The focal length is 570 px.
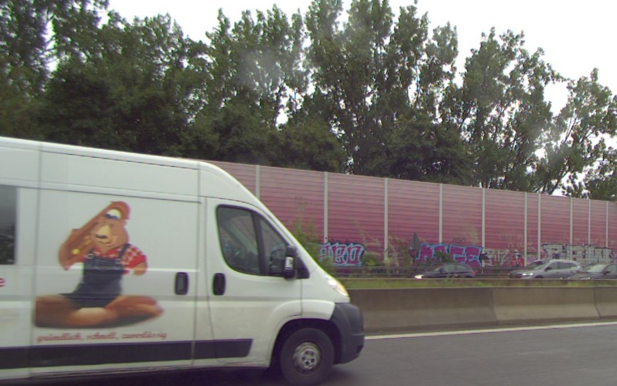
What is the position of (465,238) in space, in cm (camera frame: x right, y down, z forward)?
(1039, 283, 3634)

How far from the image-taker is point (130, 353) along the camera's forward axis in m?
5.74

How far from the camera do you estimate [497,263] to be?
1423 inches

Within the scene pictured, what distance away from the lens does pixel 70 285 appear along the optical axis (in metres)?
5.57

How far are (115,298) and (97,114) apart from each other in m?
28.4

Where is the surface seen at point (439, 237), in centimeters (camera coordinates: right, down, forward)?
(848, 271, 3567)

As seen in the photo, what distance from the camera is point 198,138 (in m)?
33.4

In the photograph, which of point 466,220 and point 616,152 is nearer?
point 466,220

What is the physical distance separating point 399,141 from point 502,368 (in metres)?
31.5

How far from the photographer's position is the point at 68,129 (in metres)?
30.9

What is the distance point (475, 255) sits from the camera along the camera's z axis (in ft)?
120

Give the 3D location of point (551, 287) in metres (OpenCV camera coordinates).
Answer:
(6.09, 2.25, 13.35)

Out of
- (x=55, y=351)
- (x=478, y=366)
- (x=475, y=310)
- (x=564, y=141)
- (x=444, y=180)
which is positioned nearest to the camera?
(x=55, y=351)

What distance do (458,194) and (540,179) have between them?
1757cm

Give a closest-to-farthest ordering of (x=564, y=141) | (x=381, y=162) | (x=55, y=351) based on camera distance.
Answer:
(x=55, y=351) → (x=381, y=162) → (x=564, y=141)

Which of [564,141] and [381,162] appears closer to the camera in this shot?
[381,162]

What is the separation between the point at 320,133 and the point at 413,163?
634 cm

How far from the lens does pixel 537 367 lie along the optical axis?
7046mm

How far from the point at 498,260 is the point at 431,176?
7.20m

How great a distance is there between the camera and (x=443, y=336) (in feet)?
32.1

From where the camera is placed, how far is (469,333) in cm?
1001

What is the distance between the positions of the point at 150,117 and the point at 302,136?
9090 millimetres

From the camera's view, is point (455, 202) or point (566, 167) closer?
point (455, 202)
